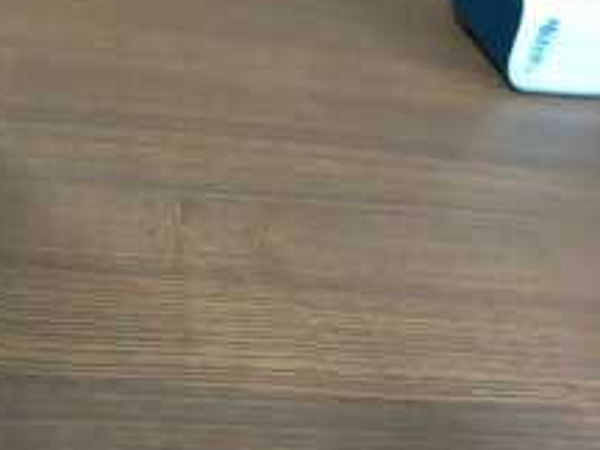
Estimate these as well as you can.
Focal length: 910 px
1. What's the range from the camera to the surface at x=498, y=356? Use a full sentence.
From where the picture was taken, the surface at x=498, y=356 is about 36.6cm away.
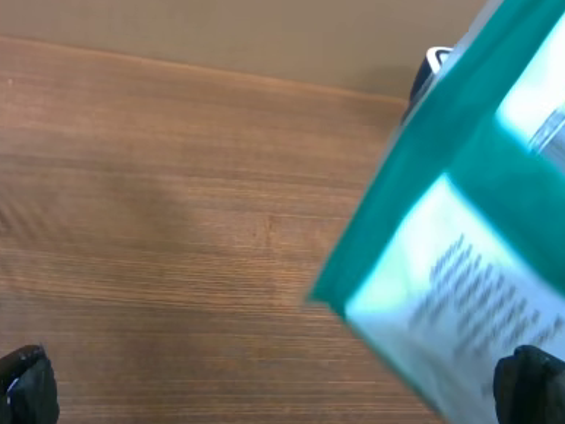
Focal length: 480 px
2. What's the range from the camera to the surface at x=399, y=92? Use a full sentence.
From where the picture was taken, the surface at x=399, y=92 is about 64.5cm away.
